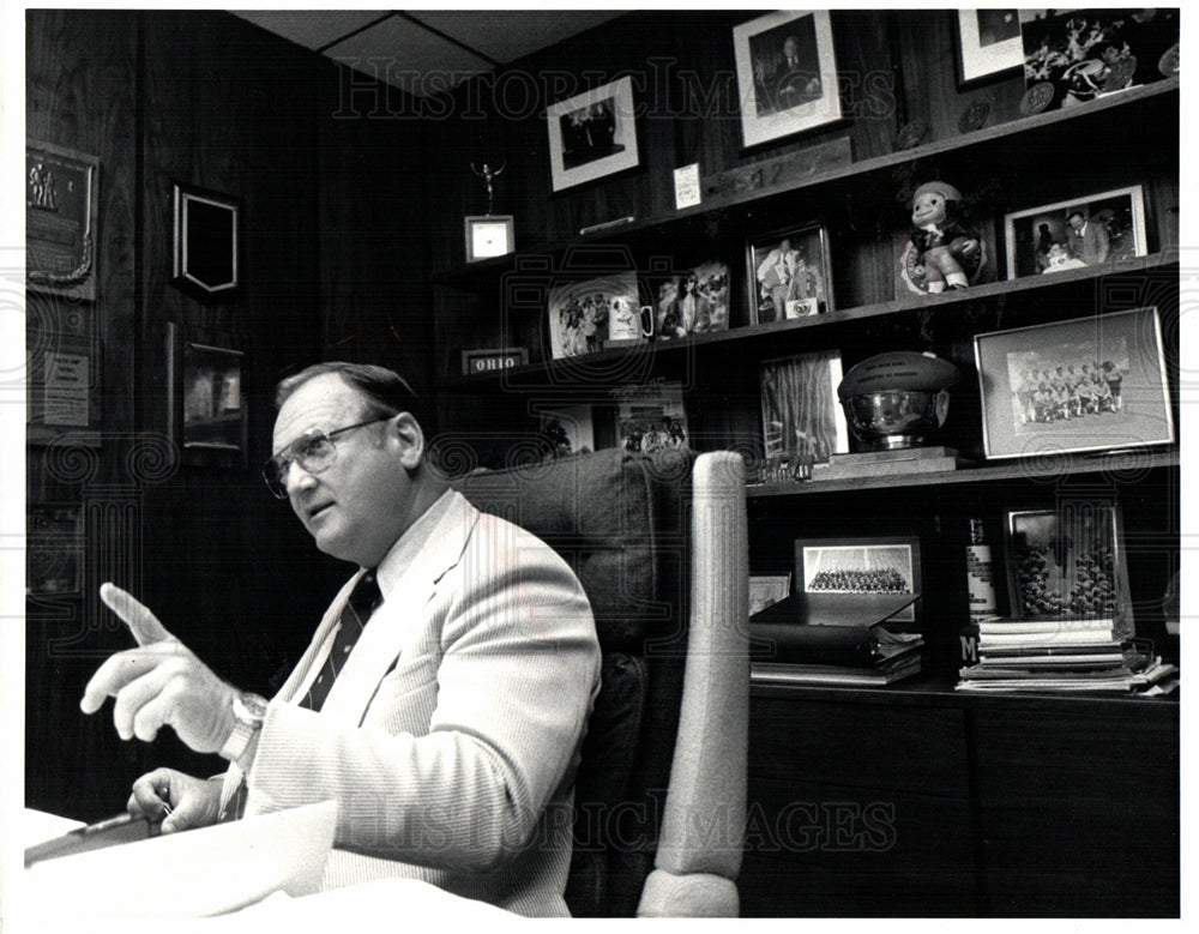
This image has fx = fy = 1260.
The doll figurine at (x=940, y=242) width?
0.12 metres
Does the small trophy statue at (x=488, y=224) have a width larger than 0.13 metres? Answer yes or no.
no
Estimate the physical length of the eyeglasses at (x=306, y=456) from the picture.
0.17 metres
